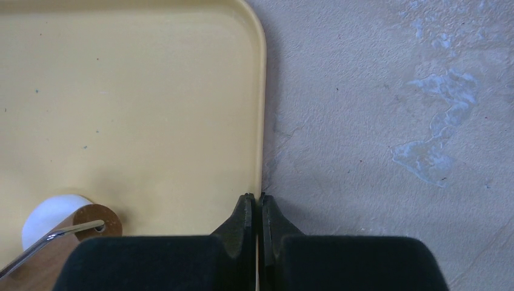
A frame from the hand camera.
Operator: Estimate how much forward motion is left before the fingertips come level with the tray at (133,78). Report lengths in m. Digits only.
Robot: 0.058
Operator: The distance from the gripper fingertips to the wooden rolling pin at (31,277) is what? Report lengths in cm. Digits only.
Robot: 12.3
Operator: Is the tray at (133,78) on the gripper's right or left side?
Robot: left
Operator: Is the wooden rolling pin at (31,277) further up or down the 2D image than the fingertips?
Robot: down
